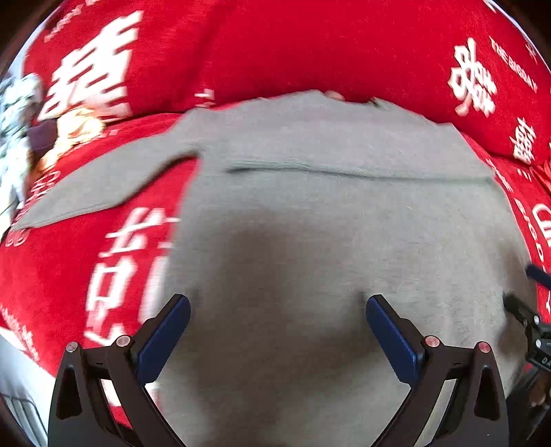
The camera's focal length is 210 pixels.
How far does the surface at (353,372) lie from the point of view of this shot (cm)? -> 10.1 cm
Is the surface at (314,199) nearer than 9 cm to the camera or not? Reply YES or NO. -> NO
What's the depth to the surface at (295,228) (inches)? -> 5.9 in
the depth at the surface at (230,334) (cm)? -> 11.8 cm
